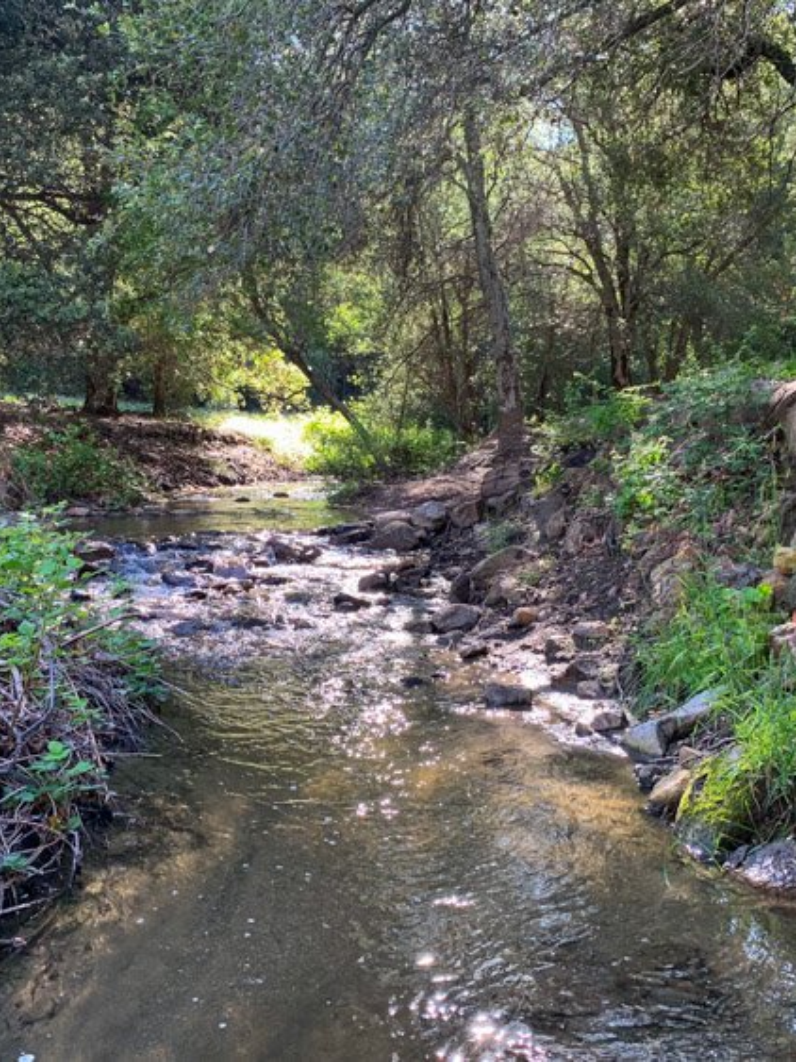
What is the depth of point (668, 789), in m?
4.53
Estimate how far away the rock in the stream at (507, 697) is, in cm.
603.1
